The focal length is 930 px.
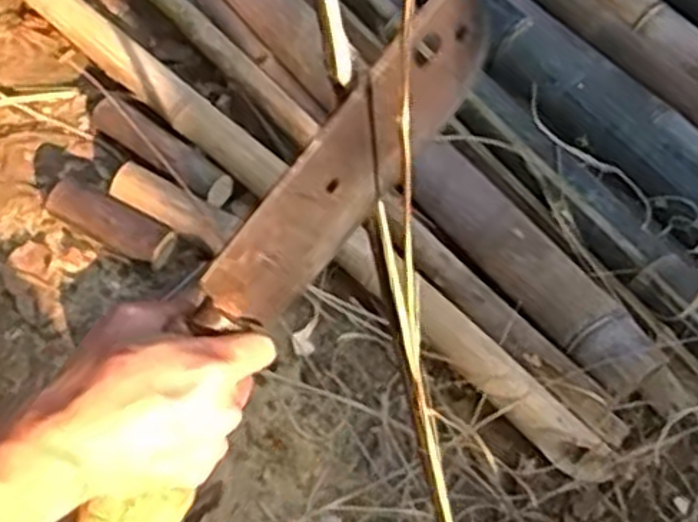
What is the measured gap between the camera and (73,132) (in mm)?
1482

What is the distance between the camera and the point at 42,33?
1.563 meters

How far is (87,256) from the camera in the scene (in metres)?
1.350

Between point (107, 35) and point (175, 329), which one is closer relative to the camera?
point (175, 329)

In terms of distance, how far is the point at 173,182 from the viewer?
137.6 centimetres

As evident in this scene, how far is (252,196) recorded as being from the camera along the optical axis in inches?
56.48

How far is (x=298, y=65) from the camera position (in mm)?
1513

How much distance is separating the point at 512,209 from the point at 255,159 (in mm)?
388

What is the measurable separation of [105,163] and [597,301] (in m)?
0.771

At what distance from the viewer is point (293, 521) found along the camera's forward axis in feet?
3.893

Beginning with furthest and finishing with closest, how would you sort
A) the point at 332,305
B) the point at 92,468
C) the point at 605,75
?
the point at 605,75, the point at 332,305, the point at 92,468

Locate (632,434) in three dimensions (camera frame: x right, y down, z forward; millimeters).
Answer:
(378, 230, 1238)

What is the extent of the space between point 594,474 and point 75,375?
0.908 metres

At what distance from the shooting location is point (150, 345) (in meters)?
0.471

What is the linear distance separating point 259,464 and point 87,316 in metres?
0.331

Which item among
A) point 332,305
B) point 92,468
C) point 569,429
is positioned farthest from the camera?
point 332,305

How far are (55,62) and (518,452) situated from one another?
3.204 feet

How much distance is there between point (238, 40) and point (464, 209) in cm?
52.2

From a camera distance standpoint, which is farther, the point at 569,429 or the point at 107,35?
the point at 107,35

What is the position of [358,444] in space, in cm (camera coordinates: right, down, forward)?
(1.2, 24.3, 123.4)

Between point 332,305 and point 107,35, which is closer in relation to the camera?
point 332,305

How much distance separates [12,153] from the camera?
1.460 m

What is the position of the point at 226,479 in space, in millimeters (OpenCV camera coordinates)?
(-159, 284, 1206)
